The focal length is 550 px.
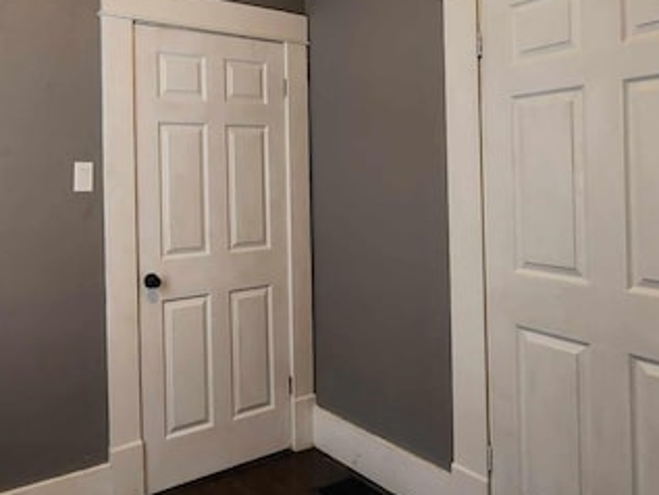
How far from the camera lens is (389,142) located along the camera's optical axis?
236 cm

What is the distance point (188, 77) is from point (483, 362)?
158 cm

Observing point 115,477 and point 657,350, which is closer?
point 657,350

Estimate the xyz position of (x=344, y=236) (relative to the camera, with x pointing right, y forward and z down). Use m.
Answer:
(0.04, 2.62, -0.07)

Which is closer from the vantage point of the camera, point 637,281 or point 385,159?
point 637,281

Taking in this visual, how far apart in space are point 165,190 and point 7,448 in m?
1.12

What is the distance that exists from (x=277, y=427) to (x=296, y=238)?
2.92ft

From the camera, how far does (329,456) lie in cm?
277

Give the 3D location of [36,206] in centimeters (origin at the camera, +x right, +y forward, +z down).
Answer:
(-110, 189, -15)

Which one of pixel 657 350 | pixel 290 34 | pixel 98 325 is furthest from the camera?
pixel 290 34

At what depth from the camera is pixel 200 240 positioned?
2.37m

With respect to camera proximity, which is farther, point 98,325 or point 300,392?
point 300,392

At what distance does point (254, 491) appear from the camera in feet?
8.02

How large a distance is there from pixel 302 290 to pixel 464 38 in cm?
135

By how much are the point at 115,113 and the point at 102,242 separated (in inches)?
20.4

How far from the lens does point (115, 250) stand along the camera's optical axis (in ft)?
6.86

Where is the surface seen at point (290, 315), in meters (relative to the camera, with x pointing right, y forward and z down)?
(-0.22, 2.73, 0.31)

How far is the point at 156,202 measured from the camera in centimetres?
220

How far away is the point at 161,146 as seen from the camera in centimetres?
219

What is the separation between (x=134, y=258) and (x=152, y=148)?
0.46 metres

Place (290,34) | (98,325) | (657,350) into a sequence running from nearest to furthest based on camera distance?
1. (657,350)
2. (98,325)
3. (290,34)

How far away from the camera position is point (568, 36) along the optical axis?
70.5 inches

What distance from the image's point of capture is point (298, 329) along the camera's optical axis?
276 cm
